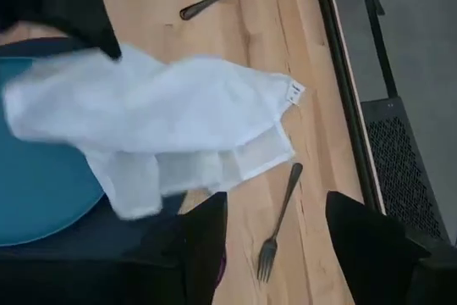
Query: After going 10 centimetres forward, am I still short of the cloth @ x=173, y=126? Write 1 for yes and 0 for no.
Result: 1
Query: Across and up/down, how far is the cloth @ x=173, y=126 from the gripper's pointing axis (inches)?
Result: Left by 5.0 inches, down by 2.1 inches
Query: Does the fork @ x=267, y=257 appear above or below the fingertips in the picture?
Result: Below
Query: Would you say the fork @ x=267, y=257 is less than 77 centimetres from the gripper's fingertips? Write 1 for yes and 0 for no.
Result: 1
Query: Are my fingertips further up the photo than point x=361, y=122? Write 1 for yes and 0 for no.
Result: 0
